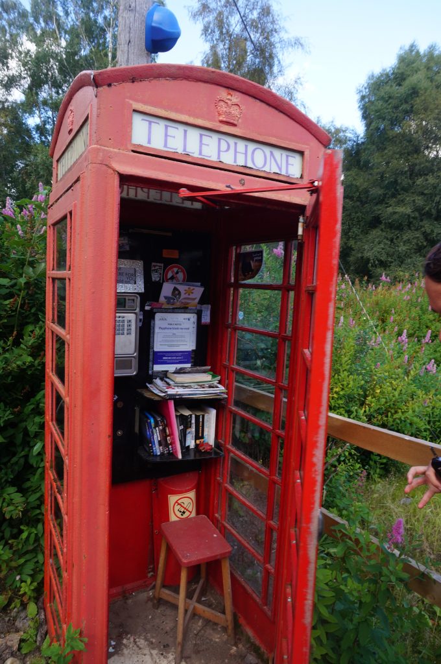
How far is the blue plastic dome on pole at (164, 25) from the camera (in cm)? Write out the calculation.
Edge pixels: (156, 3), (156, 54)
Actual span ≈ 30.5 cm
Span in the image = 54 − 3 = 51 px
Focal length ≈ 440 px
Depth = focal length × actual span / span in the image = 440 × 30.5 / 51 = 263.1 cm
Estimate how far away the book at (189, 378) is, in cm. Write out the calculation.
Edge pixels: (166, 377), (220, 377)
Actual span ≈ 32.2 cm
Span in the image = 220 − 166 = 54 px
Depth = focal length × actual span / span in the image = 440 × 32.2 / 54 = 262.4 cm
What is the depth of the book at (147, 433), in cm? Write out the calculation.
Edge pixels: (145, 411), (150, 455)
Actual span ≈ 26.6 cm
Span in the image = √((150 − 145)² + (455 − 411)²) = 44 px
Depth = focal length × actual span / span in the image = 440 × 26.6 / 44 = 266.0 cm
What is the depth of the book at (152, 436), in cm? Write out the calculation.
Edge pixels: (149, 412), (154, 455)
Actual span ≈ 26.3 cm
Span in the image = √((154 − 149)² + (455 − 412)²) = 43 px
Depth = focal length × actual span / span in the image = 440 × 26.3 / 43 = 269.1 cm
